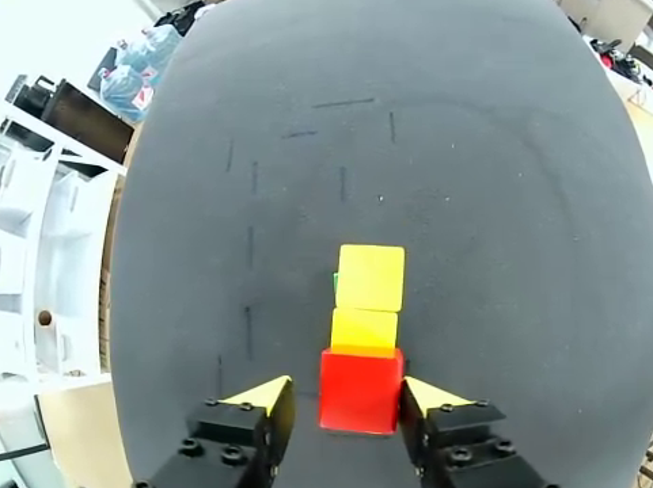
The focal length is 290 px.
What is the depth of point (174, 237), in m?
0.257
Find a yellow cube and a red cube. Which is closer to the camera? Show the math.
Yellow cube: pixel (369, 270), depth ≈ 13.3 cm
Red cube: pixel (361, 385), depth ≈ 10.2 cm
Compare the depths: 10.2 < 13.3
Closer to the camera: red cube
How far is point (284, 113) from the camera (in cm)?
25.5
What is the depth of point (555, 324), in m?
0.191
